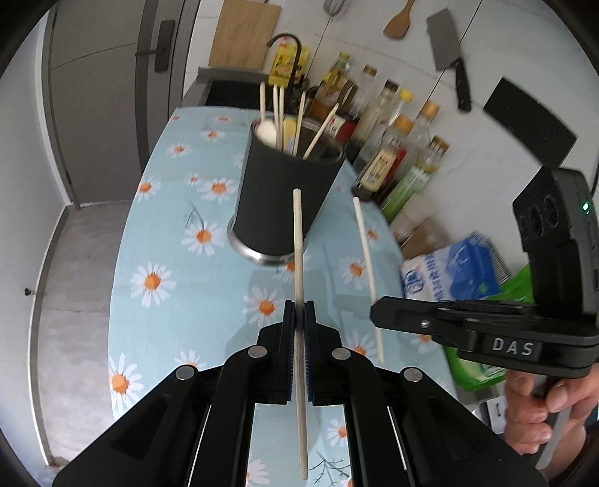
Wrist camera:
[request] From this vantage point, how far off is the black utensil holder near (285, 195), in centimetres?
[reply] 22.8 centimetres
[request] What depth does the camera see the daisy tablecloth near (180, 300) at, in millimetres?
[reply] 245 millimetres
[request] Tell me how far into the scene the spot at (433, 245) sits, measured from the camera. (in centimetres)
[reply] 34.7 centimetres
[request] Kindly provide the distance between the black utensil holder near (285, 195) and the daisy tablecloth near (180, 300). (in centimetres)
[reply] 17.2 centimetres
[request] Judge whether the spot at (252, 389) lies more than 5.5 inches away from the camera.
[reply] no
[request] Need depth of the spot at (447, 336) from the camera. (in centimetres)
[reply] 9.4 centimetres
